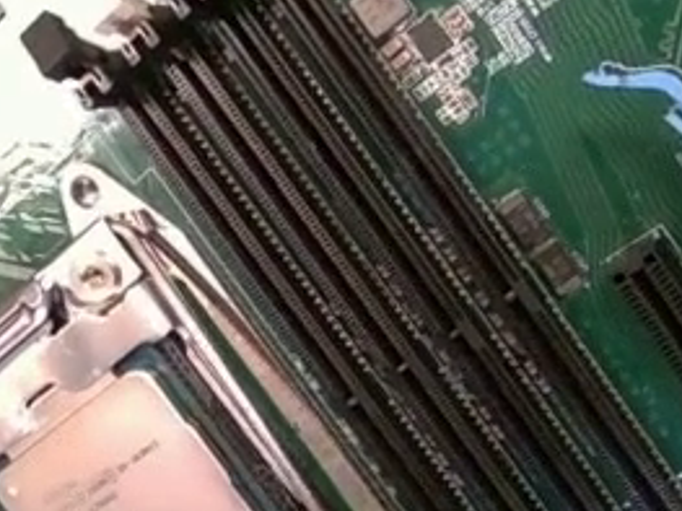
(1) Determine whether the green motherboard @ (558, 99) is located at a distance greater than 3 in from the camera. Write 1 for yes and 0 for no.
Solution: 1
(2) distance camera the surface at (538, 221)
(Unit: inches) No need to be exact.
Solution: Roughly 6 in from the viewpoint.
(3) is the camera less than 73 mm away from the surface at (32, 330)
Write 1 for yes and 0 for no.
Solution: 0
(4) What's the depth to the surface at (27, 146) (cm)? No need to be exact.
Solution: About 18 cm.
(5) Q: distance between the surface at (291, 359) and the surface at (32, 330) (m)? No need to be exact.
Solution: It comes to 0.05 m.
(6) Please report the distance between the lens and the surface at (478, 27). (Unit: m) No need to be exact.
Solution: I'd estimate 0.15 m.
